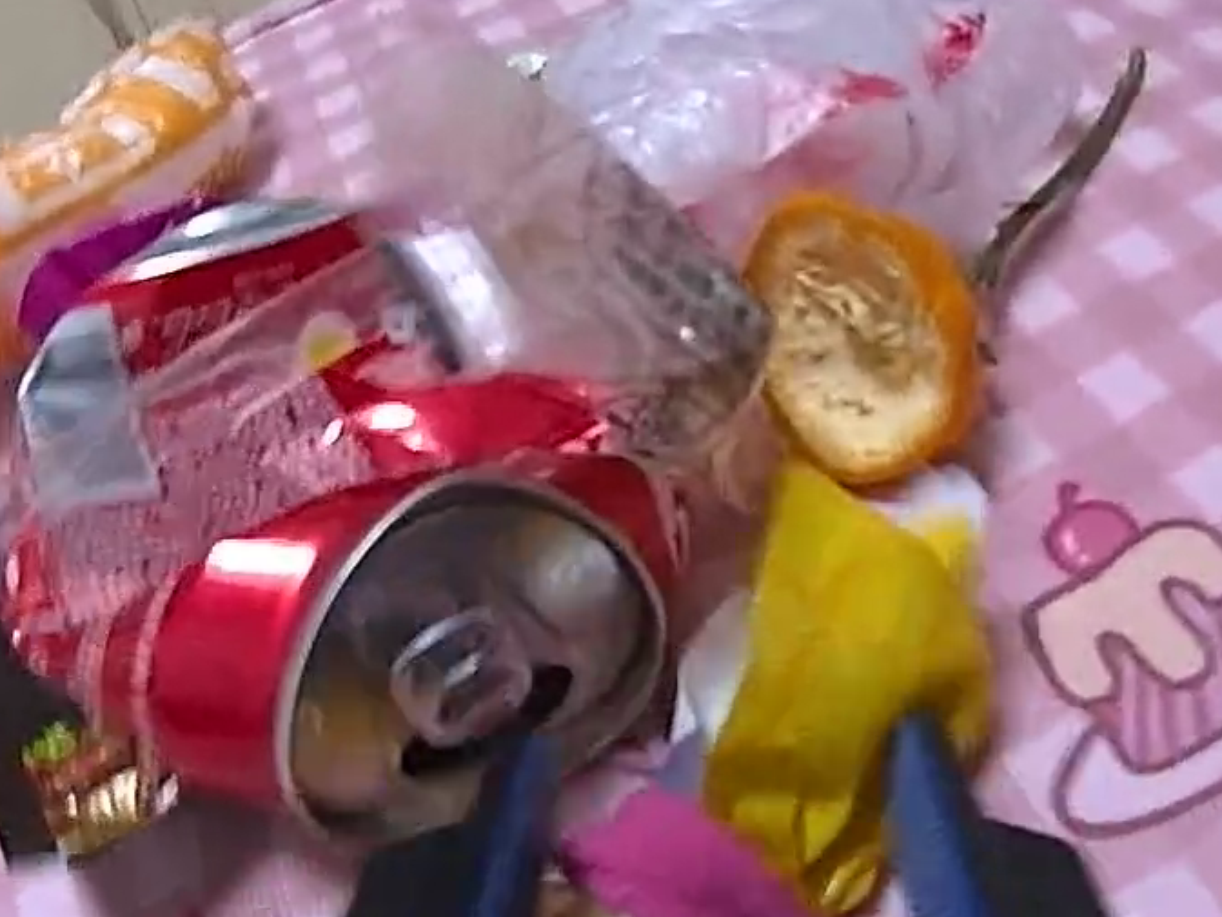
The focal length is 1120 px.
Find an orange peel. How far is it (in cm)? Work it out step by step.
Position in the image: (870, 340)
Opposite edges: (847, 196), (899, 483)
Apparent size = √((899 - 847)² + (483 - 196)²) = 292 px
True size ≈ 4.3 cm
Distance = focal length × true size / apparent size = 1120 × 4.3 / 292 = 16.5 cm
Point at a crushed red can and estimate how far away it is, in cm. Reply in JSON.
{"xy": [382, 631], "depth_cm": 11.4}
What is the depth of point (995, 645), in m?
0.151
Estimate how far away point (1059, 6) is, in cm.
25.6
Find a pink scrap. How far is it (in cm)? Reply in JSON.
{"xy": [694, 899], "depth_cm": 10.3}
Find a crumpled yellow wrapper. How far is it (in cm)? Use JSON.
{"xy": [839, 685], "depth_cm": 11.2}
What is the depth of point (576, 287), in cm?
10.7
